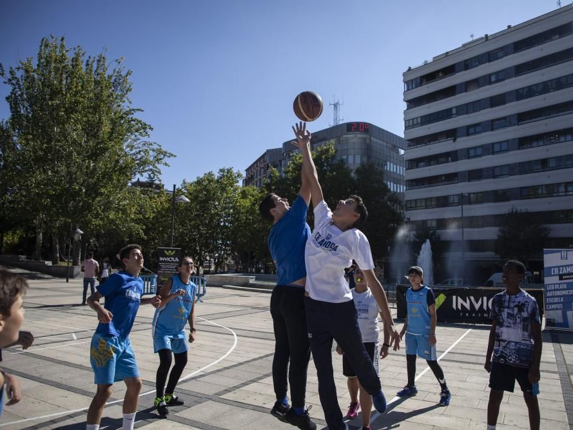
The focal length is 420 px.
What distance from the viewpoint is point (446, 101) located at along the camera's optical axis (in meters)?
55.7

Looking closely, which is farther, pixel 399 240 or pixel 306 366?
pixel 399 240

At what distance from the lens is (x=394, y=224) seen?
4824 centimetres

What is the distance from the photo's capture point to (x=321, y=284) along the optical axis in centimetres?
356

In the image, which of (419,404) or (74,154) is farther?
(74,154)

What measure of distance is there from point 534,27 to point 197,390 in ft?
186

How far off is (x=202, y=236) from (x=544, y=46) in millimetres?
46325

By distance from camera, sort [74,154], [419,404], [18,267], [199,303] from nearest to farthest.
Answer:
[419,404] < [199,303] < [74,154] < [18,267]

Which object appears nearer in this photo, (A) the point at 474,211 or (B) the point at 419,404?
(B) the point at 419,404

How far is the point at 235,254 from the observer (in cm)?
6512

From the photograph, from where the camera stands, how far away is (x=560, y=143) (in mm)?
45465

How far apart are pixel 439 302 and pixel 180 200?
15.8 metres

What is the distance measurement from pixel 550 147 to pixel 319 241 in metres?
52.2

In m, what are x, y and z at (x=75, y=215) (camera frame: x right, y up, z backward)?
(-15.11, 0.00, -30.20)

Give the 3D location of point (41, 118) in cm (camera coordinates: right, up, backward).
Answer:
(-1859, 729, -3212)

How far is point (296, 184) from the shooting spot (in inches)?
1787

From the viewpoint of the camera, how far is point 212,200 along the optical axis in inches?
2160

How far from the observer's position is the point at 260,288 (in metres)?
31.1

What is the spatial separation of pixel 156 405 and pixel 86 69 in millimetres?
34765

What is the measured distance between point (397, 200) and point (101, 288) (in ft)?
156

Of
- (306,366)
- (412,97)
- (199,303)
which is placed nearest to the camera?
(306,366)

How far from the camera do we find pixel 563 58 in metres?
45.5

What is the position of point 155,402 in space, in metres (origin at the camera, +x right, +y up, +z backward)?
(-1.67, -2.39, -5.35)
